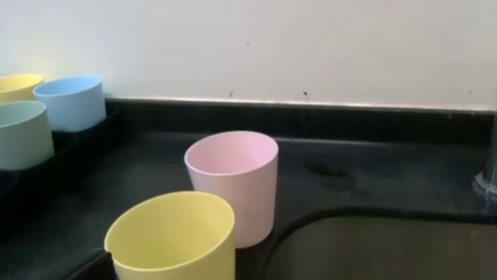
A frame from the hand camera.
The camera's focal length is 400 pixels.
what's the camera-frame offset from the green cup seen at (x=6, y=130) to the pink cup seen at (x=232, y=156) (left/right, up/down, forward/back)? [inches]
right: 8.8 inches, then down: 1.0 inches, then back: 1.1 inches
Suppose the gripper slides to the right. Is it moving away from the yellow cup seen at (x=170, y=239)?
yes
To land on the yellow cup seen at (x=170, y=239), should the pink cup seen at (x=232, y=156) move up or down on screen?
down
